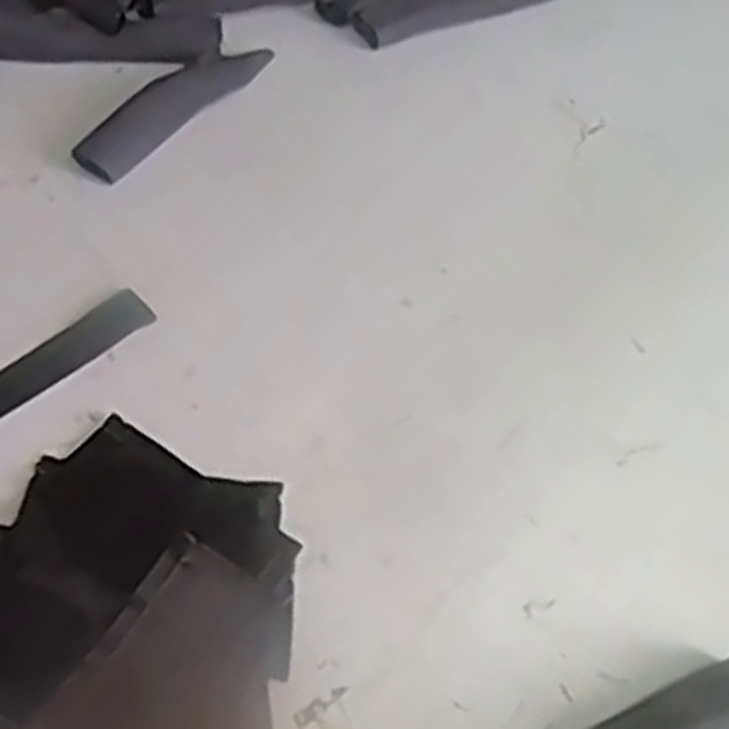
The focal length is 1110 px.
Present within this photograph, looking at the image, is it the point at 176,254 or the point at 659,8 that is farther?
the point at 659,8

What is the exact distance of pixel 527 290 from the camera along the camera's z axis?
24.12 inches

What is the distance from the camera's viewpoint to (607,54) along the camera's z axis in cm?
73.4

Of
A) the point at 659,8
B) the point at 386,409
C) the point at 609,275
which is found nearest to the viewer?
the point at 386,409

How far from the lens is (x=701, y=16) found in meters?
0.768

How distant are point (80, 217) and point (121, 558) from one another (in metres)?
0.213

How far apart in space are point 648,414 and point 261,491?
206 mm

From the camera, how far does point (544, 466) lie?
21.53 inches

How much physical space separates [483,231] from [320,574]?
9.19 inches

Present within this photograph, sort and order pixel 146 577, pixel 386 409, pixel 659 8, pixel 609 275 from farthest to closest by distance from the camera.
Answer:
pixel 659 8 → pixel 609 275 → pixel 386 409 → pixel 146 577

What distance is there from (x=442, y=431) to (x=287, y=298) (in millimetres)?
112

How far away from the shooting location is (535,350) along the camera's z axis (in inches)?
23.19

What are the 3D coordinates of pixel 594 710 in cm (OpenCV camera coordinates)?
(9.5, 14.5, 48.4)

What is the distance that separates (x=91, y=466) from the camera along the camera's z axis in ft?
1.687

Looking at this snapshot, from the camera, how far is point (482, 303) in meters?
0.602

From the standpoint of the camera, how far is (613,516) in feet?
1.762

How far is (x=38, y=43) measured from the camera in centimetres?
66.1

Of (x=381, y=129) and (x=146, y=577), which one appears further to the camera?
(x=381, y=129)

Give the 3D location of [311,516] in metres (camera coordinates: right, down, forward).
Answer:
(-0.025, 0.070, 0.515)

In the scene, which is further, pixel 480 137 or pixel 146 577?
pixel 480 137

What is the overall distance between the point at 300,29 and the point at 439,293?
0.223m

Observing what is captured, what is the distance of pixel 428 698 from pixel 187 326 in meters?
0.219

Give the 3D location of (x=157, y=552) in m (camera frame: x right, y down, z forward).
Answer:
(-0.090, 0.082, 0.479)
